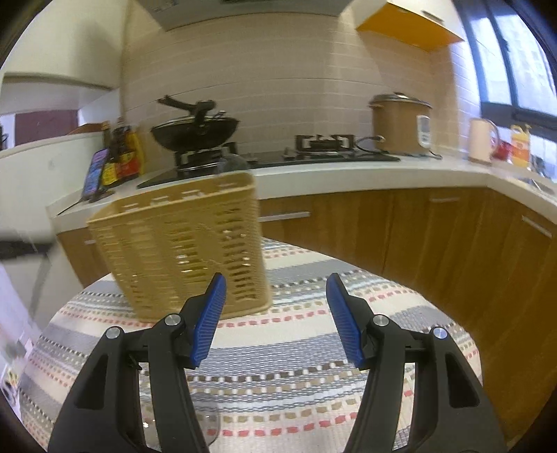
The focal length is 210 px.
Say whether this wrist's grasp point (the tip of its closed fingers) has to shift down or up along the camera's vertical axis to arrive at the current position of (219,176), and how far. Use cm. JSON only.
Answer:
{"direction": "up", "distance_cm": 9.3}

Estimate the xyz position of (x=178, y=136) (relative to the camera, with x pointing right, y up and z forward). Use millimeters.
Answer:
(-294, 267, 544)

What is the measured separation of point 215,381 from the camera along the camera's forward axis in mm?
159

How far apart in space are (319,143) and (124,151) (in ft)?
2.561

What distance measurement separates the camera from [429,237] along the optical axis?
0.541 meters

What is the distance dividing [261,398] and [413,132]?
0.856m

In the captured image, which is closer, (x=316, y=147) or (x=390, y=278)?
(x=390, y=278)

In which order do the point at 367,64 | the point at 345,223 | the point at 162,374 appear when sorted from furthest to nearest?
the point at 367,64, the point at 345,223, the point at 162,374

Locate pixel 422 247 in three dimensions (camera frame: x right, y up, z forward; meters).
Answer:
(0.450, -0.065, 0.556)

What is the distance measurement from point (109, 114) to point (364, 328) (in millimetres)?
1260

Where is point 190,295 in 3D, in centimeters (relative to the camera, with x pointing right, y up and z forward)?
(-9.6, -7.5, 21.3)

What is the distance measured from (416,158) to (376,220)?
32.7 cm

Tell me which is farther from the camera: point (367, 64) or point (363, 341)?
point (367, 64)

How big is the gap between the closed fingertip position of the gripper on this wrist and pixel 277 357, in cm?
10.8

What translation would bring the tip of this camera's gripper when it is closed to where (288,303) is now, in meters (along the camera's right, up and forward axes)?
(0.012, -0.057, 0.121)

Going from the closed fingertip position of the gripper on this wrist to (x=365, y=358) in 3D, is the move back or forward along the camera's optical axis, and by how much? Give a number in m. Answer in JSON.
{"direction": "back", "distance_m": 0.070}

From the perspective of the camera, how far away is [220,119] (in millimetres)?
550

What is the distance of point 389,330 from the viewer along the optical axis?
0.067 meters

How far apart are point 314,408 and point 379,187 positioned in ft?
1.442

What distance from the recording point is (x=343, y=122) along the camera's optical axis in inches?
36.16

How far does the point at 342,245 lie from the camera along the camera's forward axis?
513 millimetres

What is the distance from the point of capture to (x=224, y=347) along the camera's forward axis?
197 mm

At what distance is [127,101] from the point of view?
74.5 centimetres

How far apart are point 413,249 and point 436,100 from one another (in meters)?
1.044

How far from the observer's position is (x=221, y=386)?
0.155 meters

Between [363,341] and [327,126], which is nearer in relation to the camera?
[363,341]

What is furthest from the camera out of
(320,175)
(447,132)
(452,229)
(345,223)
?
(447,132)
